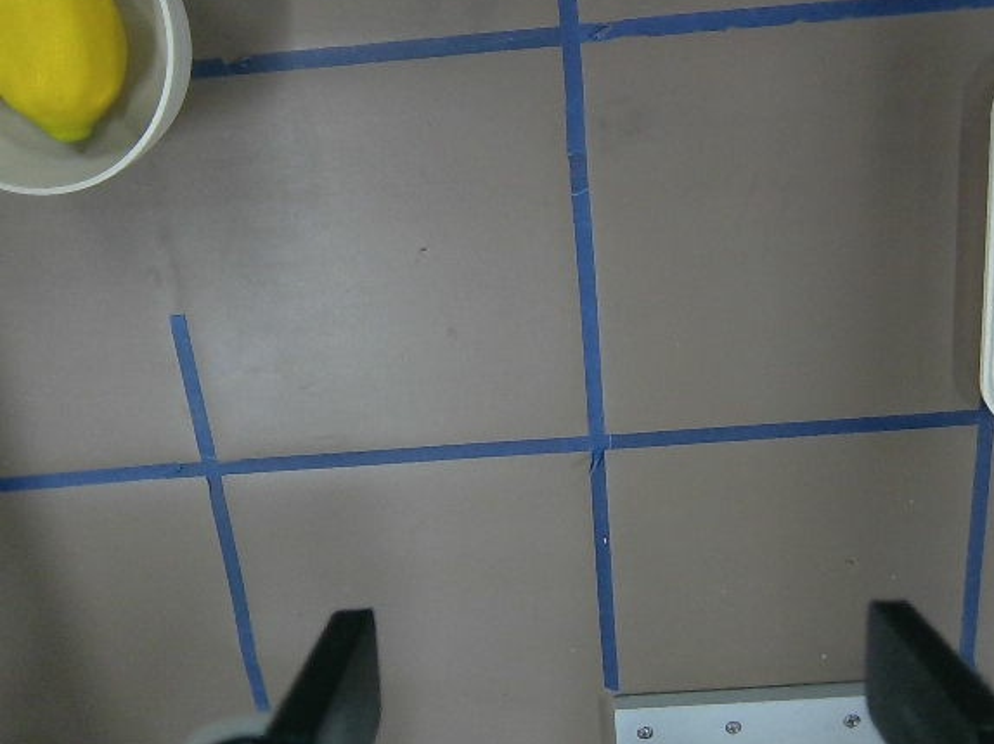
Say how the jaws should travel, in their own frame, to arrive at the lemon at pixel (56, 40). Give it in millimeters. Format: JSON Count right and down and forward as positive.
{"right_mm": -253, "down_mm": -172, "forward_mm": 243}
